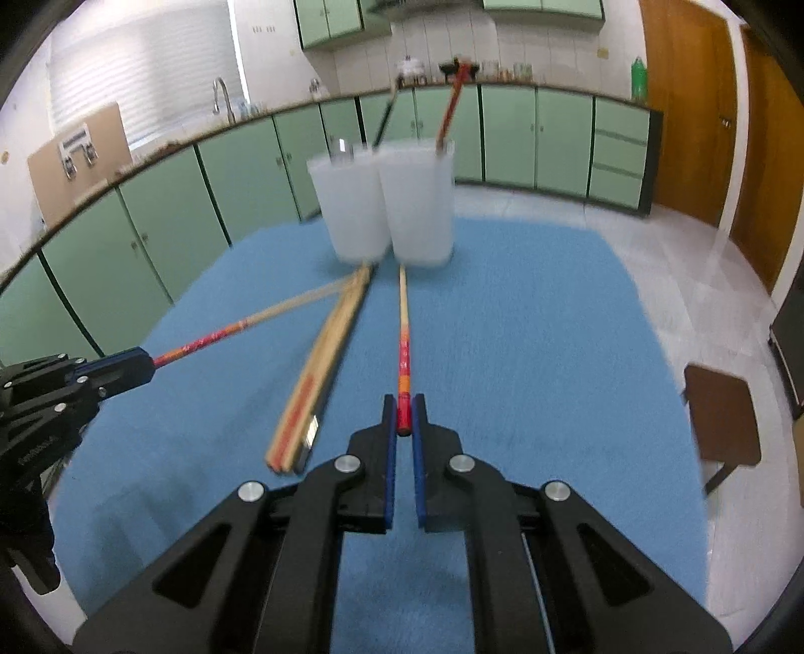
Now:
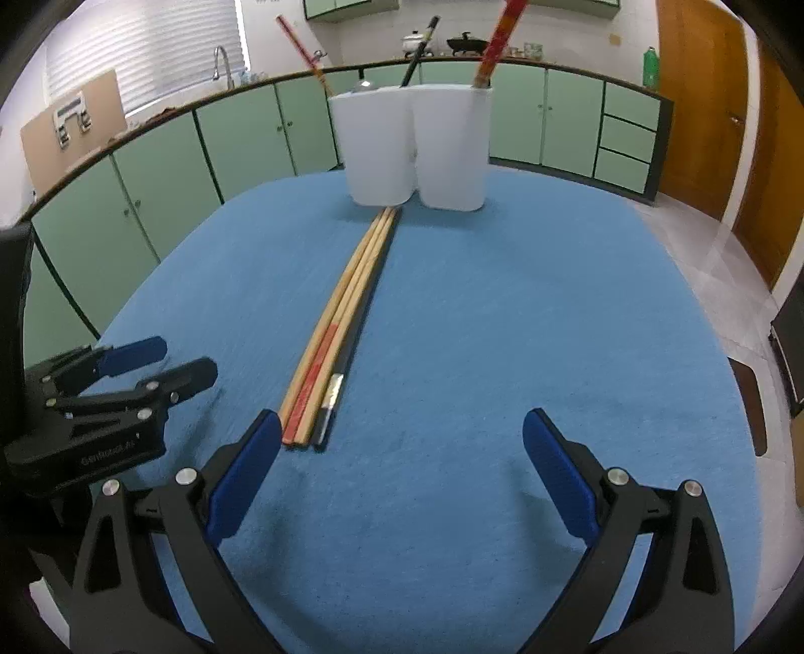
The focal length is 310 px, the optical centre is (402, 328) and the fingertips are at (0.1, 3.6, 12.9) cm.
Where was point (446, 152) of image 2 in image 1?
[413, 213]
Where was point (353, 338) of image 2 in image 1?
[327, 389]
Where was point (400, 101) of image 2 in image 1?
[369, 173]
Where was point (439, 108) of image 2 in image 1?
[404, 178]
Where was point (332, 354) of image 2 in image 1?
[310, 402]
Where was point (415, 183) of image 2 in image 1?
[389, 238]
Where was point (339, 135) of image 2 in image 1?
[319, 200]
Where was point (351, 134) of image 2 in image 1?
[329, 201]
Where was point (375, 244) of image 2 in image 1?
[350, 301]
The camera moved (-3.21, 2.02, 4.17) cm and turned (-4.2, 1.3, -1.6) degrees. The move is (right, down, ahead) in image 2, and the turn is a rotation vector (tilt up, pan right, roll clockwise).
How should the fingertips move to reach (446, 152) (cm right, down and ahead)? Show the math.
Same point in image 1: (413, 213)
Lens distortion: too large to triangulate
Depth by eye ~ 23.7 cm
Right of the camera ~ 3.9 cm
Down from the camera ~ -15.4 cm
From the fingertips = (right, down, depth) - fingertips = (3.9, -15.4, 23.7) - (0.1, 3.6, 12.9) = (3.8, -19.0, 10.8) cm
Would closing now pinch that exact spot? no
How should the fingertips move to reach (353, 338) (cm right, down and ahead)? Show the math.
Same point in image 1: (327, 389)
Lens distortion: too large to triangulate
Depth by eye ~ 17.4 cm
Right of the camera = (x - centre x) * depth / focal length = (353 - 402) * 17.4 / 310 = -2.8 cm
Down from the camera = (y - centre y) * depth / focal length = (338 - 328) * 17.4 / 310 = 0.6 cm
From the fingertips = (right, down, depth) - fingertips = (-2.8, 0.6, 17.4) - (0.1, 3.6, 12.9) = (-2.9, -3.0, 4.5) cm
Would closing now pinch that exact spot? no
